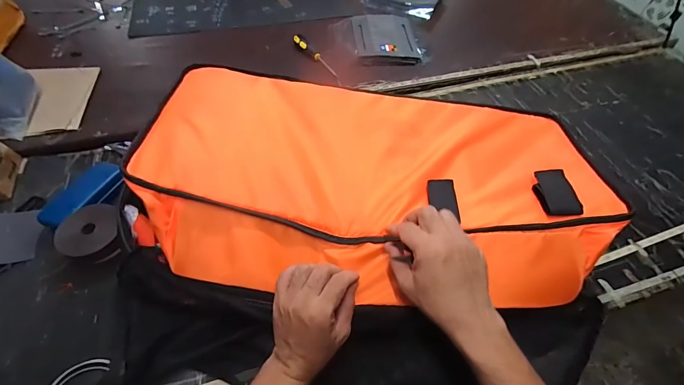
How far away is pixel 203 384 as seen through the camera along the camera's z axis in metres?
0.453

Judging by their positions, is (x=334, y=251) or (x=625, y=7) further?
(x=625, y=7)

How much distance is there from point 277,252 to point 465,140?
1.122 feet

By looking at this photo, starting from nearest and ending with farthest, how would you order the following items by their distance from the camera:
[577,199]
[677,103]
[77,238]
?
1. [577,199]
2. [77,238]
3. [677,103]

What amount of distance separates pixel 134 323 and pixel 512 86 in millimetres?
973

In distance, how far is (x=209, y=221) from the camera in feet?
1.358

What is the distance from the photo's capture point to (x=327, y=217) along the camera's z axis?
0.466m

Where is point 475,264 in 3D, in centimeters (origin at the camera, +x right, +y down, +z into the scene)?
(14.6, 7.9, 35.0)

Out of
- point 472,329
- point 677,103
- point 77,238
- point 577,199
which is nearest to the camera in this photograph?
point 472,329

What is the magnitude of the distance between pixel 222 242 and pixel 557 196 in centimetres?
45.1

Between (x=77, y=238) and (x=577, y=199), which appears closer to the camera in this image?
(x=577, y=199)

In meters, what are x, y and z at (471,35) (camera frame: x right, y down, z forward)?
(0.434, -0.527, 1.079)

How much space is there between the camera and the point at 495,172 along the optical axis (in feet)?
1.598

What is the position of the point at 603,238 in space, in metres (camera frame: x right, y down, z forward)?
(0.328, 0.057, 0.405)

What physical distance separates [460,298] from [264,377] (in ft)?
0.799

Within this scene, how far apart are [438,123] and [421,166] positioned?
0.310ft

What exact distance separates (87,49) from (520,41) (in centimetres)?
126.9

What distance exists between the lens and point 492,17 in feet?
3.856

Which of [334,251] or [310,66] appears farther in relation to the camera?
[310,66]

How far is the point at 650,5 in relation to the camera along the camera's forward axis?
1.121m

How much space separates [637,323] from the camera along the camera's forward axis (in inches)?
49.44

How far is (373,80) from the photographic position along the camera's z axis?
0.846m

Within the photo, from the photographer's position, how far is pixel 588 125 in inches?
31.04
